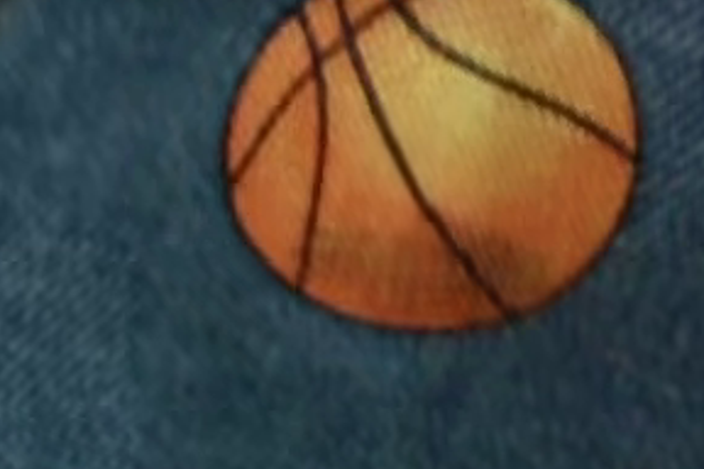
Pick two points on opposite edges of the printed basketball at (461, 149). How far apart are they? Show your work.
Actual span: about 2.8 cm
Edges: (238, 94), (630, 192)
Span in the image = sqrt((630 - 238)^2 + (192 - 94)^2) = 404 px
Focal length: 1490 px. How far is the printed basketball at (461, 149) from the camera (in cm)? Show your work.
Depth = focal length * actual span / span in the image = 1490 * 2.8 / 404 = 10.3 cm
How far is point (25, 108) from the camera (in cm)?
10.8
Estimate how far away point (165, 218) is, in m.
0.111
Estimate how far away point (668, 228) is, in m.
0.107
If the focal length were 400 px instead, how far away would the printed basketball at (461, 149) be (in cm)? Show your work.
Depth = focal length * actual span / span in the image = 400 * 2.8 / 404 = 2.8 cm
